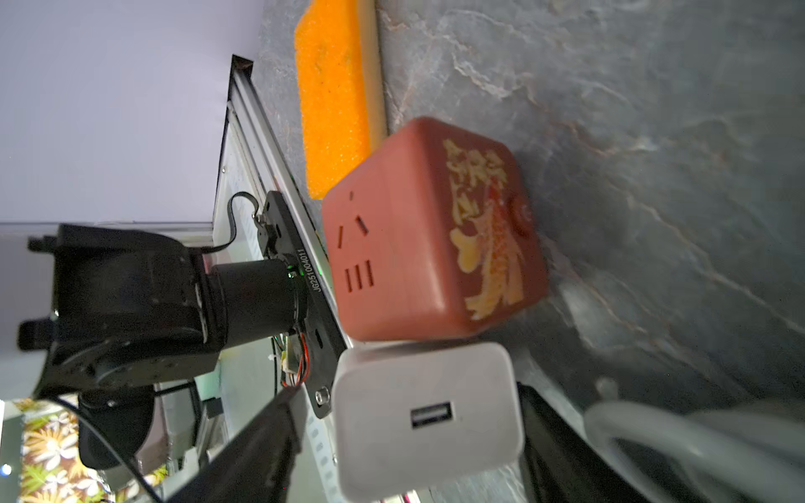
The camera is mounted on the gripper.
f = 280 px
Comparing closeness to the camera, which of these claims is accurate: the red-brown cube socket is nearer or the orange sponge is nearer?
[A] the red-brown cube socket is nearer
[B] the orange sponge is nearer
A
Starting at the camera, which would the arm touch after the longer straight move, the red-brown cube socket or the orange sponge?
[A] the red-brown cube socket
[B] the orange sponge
B
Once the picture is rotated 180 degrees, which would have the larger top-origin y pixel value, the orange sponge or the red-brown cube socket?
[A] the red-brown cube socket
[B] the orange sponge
B
